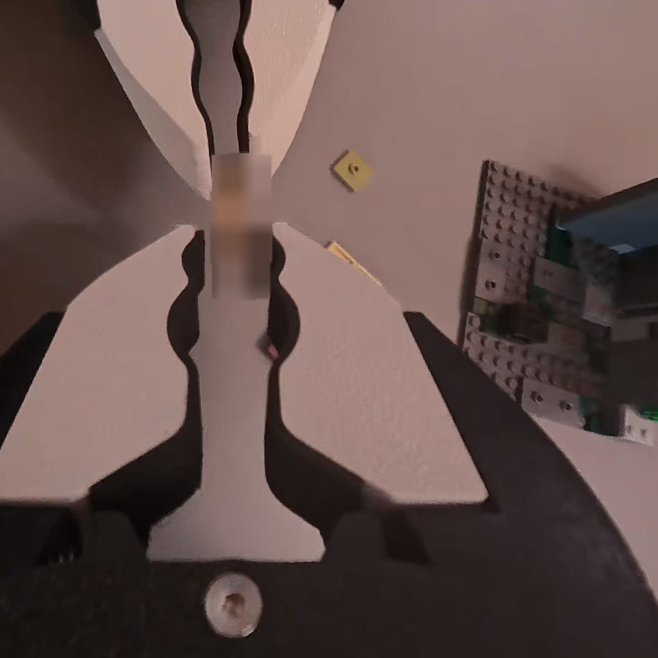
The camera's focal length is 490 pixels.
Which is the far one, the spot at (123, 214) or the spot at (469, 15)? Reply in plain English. Of the two, the spot at (123, 214) and the spot at (469, 15), the farther is the spot at (469, 15).
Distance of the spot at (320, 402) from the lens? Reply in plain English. The spot at (320, 402) sits 8.0 cm from the camera.
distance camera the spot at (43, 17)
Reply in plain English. Measured from the camera, the spot at (43, 17) is 19.2 cm away.
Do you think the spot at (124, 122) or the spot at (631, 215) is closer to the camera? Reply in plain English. Between the spot at (631, 215) and the spot at (124, 122), the nearer to the camera turns out to be the spot at (124, 122).
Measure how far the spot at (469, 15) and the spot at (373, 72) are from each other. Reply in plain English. The spot at (373, 72) lies at a distance from the spot at (469, 15) of about 8.1 cm.
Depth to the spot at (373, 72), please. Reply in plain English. Along the camera's viewing axis, the spot at (373, 72) is 26.0 cm out.
